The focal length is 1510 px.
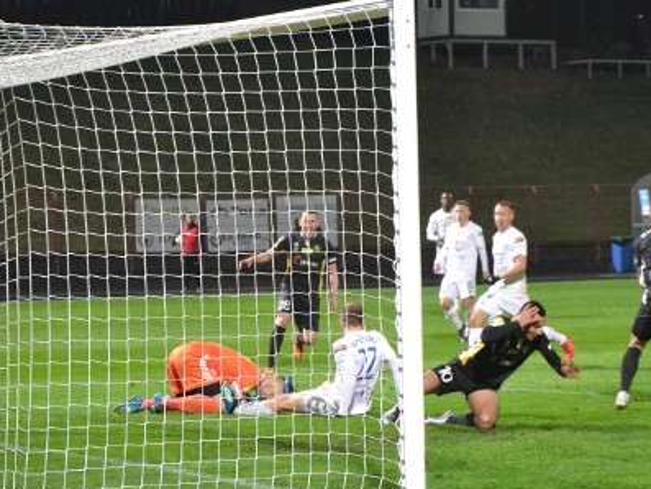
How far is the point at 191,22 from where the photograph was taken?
153 ft

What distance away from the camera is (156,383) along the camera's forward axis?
50.7ft

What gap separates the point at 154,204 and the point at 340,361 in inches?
1095

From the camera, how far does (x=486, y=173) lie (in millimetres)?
50522

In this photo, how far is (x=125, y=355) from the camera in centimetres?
1927

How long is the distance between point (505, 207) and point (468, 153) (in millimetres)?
35346

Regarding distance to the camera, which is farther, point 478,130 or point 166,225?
point 478,130

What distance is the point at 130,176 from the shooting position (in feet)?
131

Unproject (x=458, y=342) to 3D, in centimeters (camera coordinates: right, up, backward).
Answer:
(179, -132, -2042)

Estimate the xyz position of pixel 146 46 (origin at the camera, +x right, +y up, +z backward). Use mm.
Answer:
(-1086, 1201, -9179)

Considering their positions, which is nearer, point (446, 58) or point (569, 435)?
point (569, 435)

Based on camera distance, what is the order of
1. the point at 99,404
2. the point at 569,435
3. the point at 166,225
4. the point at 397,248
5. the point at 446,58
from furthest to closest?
the point at 446,58 → the point at 166,225 → the point at 99,404 → the point at 569,435 → the point at 397,248

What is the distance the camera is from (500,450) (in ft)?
34.9

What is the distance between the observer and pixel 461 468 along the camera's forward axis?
9867 mm

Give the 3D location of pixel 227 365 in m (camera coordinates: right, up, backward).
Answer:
(-0.85, -1.04, -13.04)

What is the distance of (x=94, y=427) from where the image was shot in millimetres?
12131

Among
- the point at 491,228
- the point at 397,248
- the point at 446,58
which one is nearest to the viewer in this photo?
the point at 397,248

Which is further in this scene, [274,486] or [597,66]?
[597,66]

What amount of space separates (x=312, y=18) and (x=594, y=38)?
55.0m

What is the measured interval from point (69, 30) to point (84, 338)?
12907 mm

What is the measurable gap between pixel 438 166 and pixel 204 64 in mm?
9417

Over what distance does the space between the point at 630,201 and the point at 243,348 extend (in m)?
32.7

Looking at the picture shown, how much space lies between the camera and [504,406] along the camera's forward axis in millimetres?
13342
